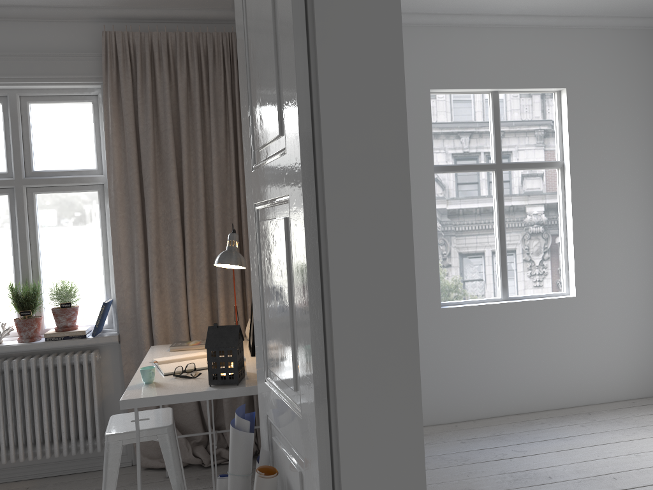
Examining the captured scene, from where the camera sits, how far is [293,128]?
56.9 inches

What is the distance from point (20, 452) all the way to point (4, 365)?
0.51 m

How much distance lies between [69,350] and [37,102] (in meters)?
1.54

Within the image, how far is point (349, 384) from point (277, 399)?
1.40ft

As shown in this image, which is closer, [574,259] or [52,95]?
[52,95]

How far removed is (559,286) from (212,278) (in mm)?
5772

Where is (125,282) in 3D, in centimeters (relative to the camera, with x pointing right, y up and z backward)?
(-121, -24, -341)

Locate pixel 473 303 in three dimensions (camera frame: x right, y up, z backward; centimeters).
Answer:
(104, -43, -402)

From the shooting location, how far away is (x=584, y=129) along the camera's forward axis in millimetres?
4090

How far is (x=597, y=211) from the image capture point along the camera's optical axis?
412cm

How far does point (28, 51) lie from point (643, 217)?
4.31 m

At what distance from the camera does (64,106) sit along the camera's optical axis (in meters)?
3.53

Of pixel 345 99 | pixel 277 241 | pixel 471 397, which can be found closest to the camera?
pixel 345 99

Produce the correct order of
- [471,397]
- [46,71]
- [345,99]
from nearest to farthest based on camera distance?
[345,99]
[46,71]
[471,397]

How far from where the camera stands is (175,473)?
2594 millimetres

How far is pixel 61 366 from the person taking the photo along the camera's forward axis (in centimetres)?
332

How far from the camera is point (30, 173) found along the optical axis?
3.48m

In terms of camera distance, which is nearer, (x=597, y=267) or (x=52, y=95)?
(x=52, y=95)

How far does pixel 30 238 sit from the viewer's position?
3.48 m

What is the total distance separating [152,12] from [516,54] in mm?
2457

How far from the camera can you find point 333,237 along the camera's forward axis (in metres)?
1.41

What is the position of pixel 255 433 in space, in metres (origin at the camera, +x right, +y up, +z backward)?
(-0.43, -1.15, -3.42)

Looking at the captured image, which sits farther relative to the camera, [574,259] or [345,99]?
[574,259]
